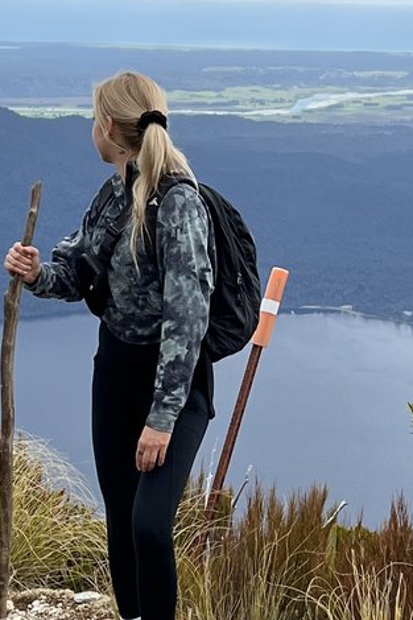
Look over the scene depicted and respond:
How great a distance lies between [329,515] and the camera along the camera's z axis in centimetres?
485

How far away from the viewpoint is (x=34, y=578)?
536 cm

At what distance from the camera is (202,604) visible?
4249mm

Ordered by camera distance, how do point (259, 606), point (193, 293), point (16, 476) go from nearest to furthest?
point (193, 293), point (259, 606), point (16, 476)

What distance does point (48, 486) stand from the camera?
6306mm

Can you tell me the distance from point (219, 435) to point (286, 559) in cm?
132

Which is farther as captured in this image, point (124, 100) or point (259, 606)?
point (259, 606)

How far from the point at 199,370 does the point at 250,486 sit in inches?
67.1

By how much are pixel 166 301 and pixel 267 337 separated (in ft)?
6.93

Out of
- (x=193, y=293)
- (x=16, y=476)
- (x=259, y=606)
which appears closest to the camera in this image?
(x=193, y=293)

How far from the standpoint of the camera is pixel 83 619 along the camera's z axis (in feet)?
15.7

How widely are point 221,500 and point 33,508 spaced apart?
3.75ft

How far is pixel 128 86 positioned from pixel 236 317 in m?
0.70

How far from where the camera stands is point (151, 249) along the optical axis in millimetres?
3455

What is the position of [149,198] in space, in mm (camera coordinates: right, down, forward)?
(-151, -298, 3440)

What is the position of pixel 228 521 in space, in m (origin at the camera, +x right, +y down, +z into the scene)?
(0.09, 0.80, 4.83)

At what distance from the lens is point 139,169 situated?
3433 millimetres

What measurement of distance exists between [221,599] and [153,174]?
5.39 feet

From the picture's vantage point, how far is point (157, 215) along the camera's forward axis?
3.41 meters

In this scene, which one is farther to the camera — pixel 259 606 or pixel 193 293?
pixel 259 606

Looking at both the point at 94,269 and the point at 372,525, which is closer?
the point at 94,269

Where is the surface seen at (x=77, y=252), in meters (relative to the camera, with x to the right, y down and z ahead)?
(-0.37, -0.16, 3.64)

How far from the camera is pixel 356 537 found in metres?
4.91
